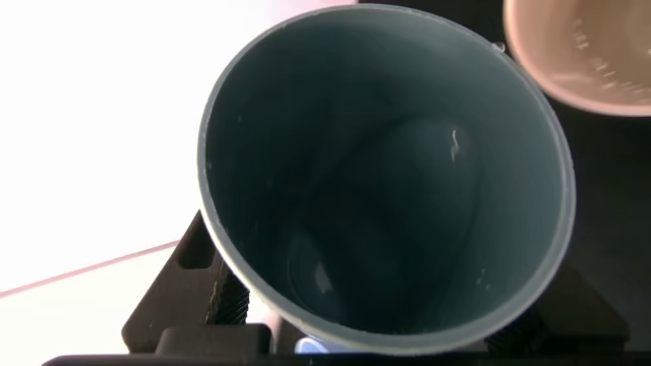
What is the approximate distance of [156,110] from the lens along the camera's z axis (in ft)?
1.160

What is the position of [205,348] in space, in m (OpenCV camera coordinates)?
(-0.021, 0.031, 0.061)

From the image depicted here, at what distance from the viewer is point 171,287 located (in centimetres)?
7.4

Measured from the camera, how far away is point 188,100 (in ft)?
1.163

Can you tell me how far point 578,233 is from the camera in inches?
7.31

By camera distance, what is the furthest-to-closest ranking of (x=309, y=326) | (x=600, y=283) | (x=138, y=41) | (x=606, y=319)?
(x=138, y=41) → (x=600, y=283) → (x=606, y=319) → (x=309, y=326)

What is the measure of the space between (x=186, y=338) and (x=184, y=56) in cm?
32.5

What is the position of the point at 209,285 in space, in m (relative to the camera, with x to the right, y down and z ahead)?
(-0.025, 0.024, 0.075)

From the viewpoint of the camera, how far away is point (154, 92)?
1.121 feet

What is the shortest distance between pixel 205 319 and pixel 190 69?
0.323m

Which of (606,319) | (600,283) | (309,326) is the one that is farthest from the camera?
(600,283)

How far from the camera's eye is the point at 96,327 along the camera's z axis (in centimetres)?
37.7

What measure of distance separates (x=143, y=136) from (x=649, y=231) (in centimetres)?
42.4

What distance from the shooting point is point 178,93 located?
13.70 inches

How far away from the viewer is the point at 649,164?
162 mm

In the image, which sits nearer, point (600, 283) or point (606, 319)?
point (606, 319)

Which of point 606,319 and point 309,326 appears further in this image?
point 606,319

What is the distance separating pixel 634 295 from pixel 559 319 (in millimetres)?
158

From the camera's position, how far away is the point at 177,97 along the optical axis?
1.149 ft

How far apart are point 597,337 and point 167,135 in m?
0.394

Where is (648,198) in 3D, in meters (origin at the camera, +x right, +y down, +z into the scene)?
(0.165, 0.009, 0.163)
